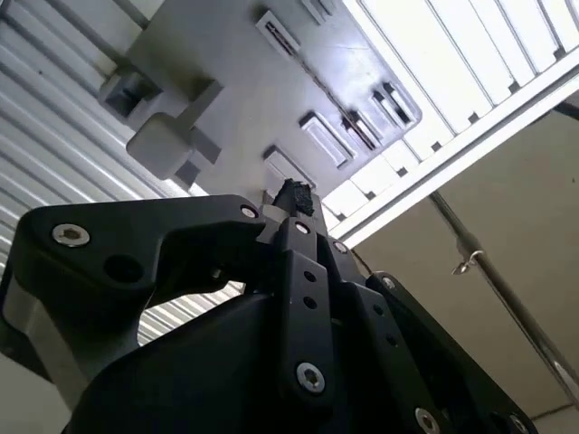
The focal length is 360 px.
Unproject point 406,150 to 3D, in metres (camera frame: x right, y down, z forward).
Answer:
(0.115, -0.064, 0.348)

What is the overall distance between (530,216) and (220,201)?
1505 mm

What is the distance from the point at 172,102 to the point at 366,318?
0.961ft

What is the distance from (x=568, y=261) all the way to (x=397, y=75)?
1.533 m

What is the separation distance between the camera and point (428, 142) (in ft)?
1.126

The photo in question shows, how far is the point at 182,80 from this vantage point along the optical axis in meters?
0.310

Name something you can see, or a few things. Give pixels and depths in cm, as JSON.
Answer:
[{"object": "dark strip", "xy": [327, 91], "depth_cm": 31.1}, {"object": "tray", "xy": [244, 89], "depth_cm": 31.1}]

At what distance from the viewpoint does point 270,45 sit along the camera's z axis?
29.3cm

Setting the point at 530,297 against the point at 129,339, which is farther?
the point at 530,297

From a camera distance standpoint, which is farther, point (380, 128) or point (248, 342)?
point (380, 128)

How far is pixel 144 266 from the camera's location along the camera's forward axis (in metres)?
0.071

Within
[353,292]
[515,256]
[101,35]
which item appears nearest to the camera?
[353,292]

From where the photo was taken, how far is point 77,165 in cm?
35.8

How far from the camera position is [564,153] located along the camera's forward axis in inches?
46.08

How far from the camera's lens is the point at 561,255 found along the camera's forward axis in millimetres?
1395

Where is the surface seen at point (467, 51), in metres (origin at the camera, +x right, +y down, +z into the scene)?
(0.151, -0.140, 0.300)

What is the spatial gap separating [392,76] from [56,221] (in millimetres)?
295

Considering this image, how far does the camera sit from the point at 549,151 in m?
1.168
